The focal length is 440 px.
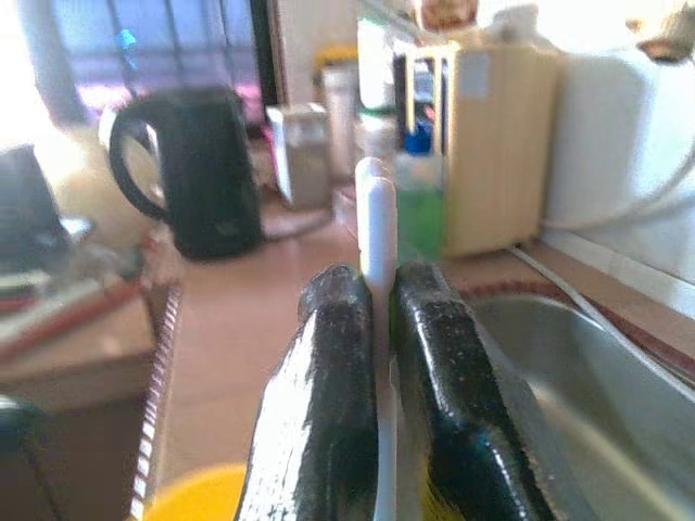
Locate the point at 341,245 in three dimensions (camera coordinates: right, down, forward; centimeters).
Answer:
(-0.8, -1.2, 69.6)

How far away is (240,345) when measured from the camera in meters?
0.468

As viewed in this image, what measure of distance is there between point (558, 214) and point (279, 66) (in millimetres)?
730

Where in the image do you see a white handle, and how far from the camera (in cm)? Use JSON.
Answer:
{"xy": [376, 223], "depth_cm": 8.9}

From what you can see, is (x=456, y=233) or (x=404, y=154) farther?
(x=456, y=233)

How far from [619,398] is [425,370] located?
1.652ft

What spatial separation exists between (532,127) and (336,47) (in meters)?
0.618

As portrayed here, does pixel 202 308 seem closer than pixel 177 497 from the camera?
No

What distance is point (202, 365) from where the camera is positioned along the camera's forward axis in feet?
1.449

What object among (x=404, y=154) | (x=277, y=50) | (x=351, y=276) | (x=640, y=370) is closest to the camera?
(x=351, y=276)

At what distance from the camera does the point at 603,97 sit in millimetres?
526

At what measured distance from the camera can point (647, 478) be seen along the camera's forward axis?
0.438 metres

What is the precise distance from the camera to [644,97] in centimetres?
47.5

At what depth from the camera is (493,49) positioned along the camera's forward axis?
0.506 meters

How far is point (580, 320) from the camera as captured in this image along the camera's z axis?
498 mm

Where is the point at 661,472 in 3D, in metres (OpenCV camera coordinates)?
(0.310, 0.215, 0.425)

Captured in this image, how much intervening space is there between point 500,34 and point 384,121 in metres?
0.243

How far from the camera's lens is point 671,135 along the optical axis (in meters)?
0.452
